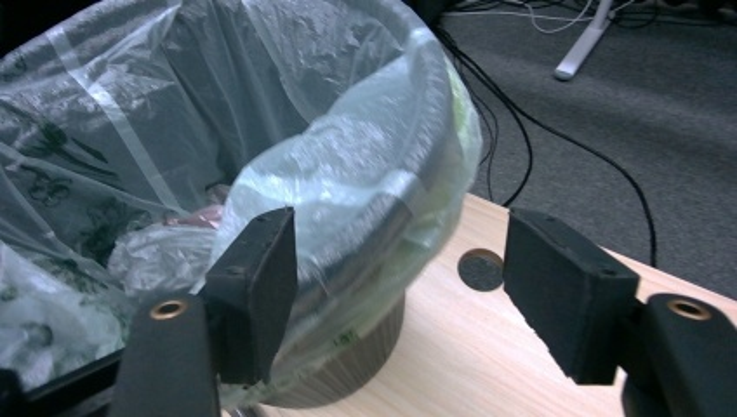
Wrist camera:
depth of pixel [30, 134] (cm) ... 20.5
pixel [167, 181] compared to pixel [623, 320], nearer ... pixel [623, 320]
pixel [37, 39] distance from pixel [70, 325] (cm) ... 17.1
